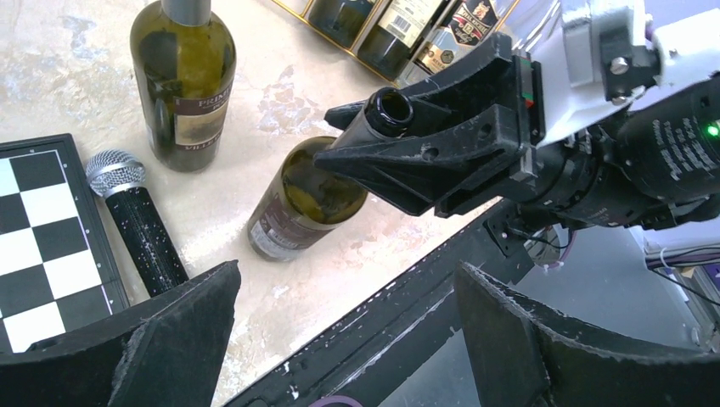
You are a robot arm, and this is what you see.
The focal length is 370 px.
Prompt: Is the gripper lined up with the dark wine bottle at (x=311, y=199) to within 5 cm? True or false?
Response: false

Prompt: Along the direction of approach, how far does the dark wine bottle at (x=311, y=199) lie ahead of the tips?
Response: approx. 10.7 cm

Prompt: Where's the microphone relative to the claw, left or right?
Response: left

